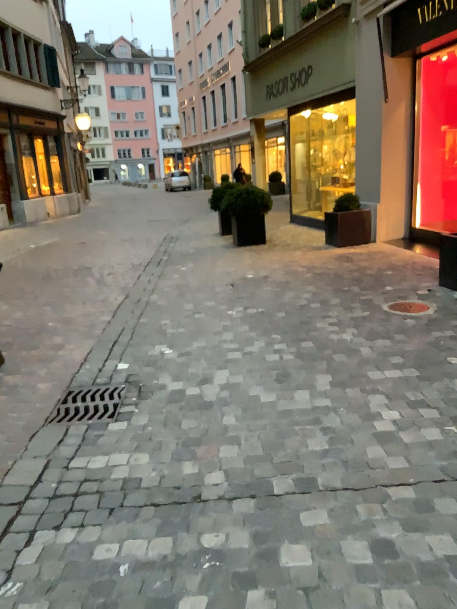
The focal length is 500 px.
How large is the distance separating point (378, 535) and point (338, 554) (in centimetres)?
18

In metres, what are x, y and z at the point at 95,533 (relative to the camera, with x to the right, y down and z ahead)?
(-0.49, 0.88, 1.89)

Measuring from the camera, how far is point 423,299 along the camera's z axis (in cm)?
442

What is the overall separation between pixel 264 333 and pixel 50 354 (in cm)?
164

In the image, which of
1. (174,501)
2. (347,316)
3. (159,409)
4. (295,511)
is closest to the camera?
(295,511)

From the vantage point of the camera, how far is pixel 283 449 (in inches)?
92.0

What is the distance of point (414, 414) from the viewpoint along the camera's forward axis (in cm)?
254

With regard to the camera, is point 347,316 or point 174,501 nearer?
point 174,501

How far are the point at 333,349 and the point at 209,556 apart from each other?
2.03m

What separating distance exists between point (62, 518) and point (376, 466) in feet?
4.27

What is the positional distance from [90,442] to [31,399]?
0.73 meters

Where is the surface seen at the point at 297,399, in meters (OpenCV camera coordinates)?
(0.39, 0.57, 2.81)

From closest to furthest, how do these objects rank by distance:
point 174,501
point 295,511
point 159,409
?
point 295,511 → point 174,501 → point 159,409

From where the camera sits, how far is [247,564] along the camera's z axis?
1.67 metres

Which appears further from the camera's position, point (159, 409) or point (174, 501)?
point (159, 409)

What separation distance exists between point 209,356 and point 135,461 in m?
1.30

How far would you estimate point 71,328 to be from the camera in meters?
4.35

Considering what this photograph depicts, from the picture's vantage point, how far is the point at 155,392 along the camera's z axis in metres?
3.06

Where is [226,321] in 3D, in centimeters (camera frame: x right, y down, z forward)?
(-1, 20, 433)

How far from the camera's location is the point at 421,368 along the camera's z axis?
306 centimetres

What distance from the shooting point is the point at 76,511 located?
2.01 meters

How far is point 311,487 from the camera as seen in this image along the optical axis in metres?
2.04
